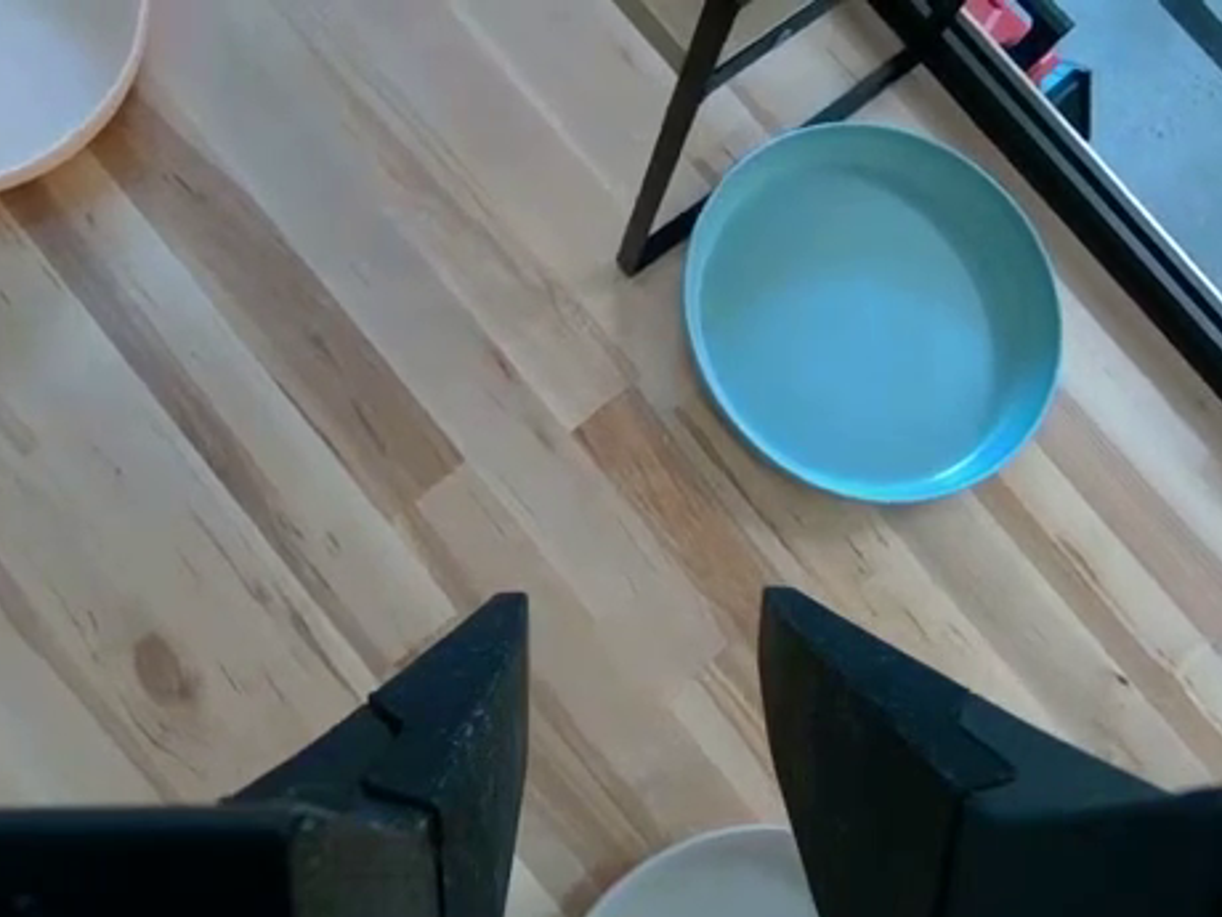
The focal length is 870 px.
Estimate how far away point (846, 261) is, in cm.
42.4
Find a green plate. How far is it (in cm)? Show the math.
Position in the image: (872, 309)
Edge pixels: (730, 170), (1014, 453)
Size in pixels = sqrt((1014 - 730)**2 + (453 - 170)**2) = 401 px
Actual size ~ 18.8 cm
Depth = focal length * actual size / size in pixels = 870 * 18.8 / 401 = 40.8 cm
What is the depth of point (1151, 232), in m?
0.433
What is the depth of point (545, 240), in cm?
40.8
